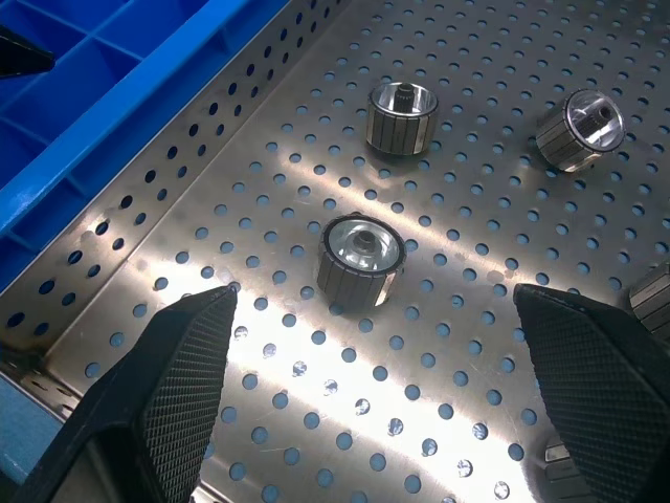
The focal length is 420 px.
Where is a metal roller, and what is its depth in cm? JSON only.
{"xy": [580, 130], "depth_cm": 22.8}
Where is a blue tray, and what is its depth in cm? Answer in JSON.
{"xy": [108, 104], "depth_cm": 17.1}
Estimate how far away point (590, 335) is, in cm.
7.4
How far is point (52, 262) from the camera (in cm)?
17.1
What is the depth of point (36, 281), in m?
0.17
